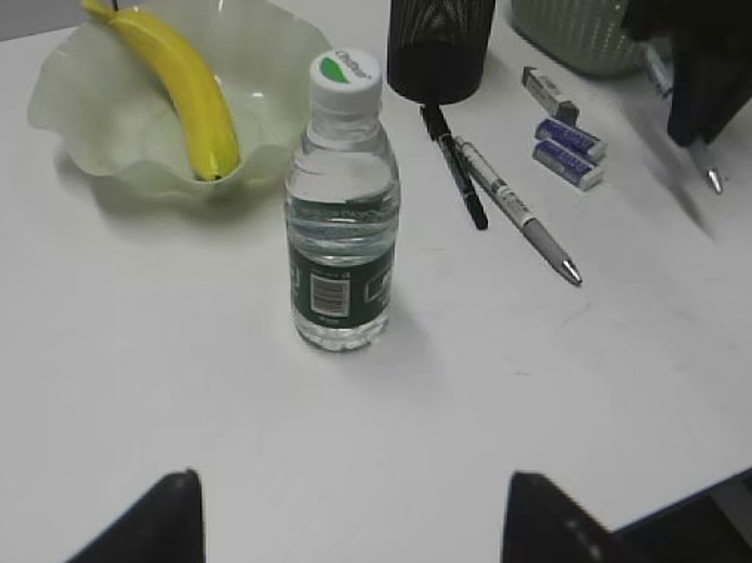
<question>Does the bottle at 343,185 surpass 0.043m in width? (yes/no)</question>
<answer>Yes.</answer>
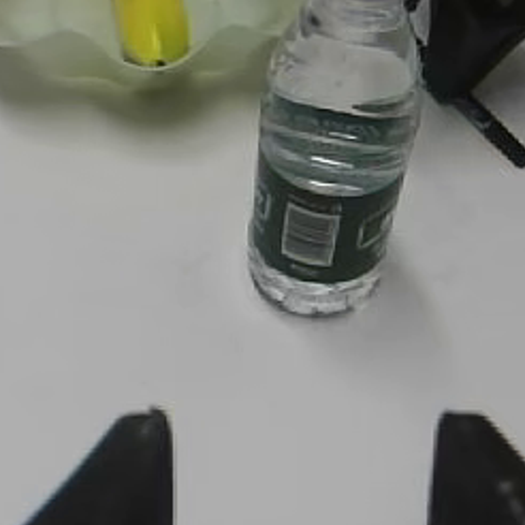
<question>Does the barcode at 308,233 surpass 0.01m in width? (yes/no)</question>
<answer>Yes.</answer>
